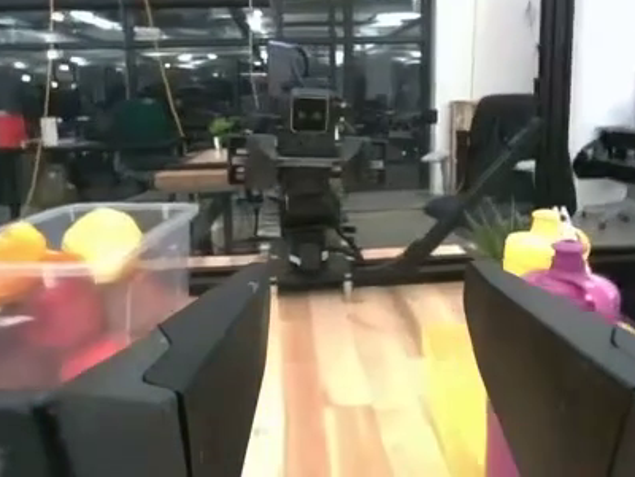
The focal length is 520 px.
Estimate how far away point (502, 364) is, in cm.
9.0
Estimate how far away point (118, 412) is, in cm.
4.2
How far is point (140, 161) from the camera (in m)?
3.789
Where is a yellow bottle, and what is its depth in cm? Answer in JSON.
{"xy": [527, 255], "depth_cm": 32.2}
